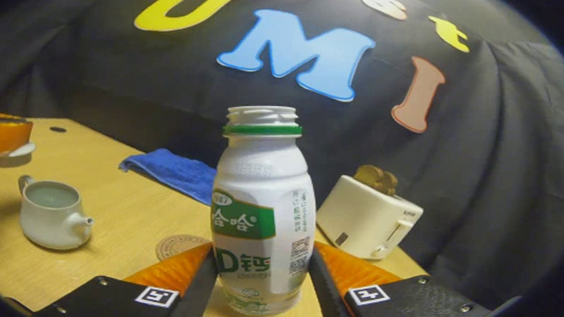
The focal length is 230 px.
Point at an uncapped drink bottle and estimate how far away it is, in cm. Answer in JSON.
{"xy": [263, 215], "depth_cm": 10.4}
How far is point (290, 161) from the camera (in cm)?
10.9
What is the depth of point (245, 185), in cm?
10.4
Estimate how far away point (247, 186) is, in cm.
10.4
